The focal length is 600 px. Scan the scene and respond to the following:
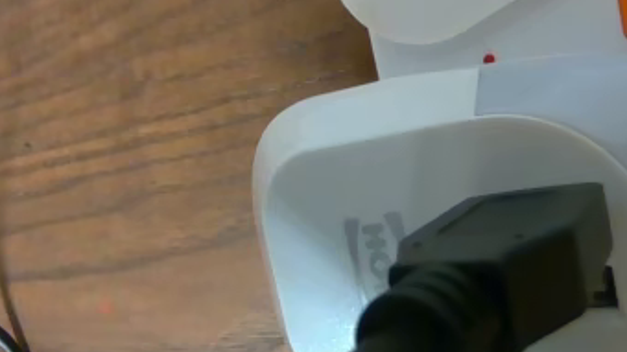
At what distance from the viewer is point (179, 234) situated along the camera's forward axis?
174mm

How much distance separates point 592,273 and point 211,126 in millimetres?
123

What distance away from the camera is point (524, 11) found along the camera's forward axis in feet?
0.307

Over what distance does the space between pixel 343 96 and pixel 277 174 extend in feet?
0.049

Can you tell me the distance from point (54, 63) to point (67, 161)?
30 mm

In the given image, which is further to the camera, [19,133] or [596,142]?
[19,133]

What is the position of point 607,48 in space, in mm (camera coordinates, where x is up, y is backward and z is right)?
(20, -91, 47)

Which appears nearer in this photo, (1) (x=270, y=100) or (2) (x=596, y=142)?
(2) (x=596, y=142)

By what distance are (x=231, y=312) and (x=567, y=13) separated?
11.9 cm

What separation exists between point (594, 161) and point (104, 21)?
0.146 m

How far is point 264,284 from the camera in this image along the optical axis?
16.3 centimetres

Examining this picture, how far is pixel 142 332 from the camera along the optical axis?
0.188 meters

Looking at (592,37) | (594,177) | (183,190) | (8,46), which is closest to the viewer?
(594,177)

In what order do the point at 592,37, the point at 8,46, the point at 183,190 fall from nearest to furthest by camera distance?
1. the point at 592,37
2. the point at 183,190
3. the point at 8,46

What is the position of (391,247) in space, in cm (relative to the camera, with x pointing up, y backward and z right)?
(-1.0, -8.0, 1.1)

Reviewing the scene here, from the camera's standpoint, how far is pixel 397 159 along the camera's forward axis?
7.7 centimetres

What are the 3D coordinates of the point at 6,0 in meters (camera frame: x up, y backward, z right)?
(0.053, -0.188, -0.093)

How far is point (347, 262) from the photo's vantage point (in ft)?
0.279

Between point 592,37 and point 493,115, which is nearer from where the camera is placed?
point 493,115

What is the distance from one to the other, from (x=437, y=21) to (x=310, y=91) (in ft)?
0.167

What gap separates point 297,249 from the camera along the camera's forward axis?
89 mm

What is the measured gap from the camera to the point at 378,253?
82 millimetres

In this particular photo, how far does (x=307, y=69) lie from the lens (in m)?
0.145
